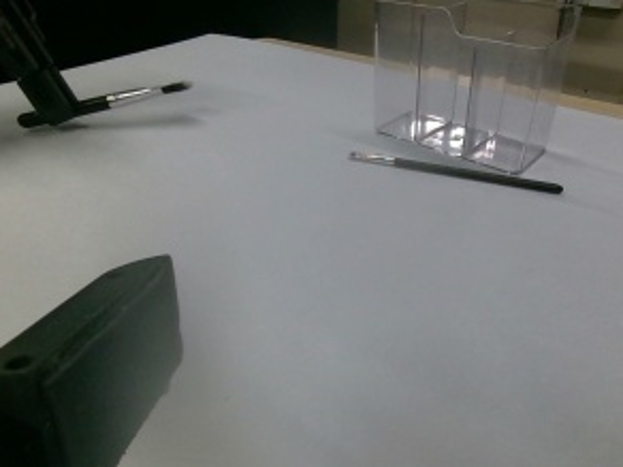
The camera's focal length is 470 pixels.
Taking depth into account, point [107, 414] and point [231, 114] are 38.8 cm apart.
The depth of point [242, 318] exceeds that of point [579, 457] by 7.0 cm.
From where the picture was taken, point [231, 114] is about 42.9 cm away.
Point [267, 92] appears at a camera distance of 47.1 cm.
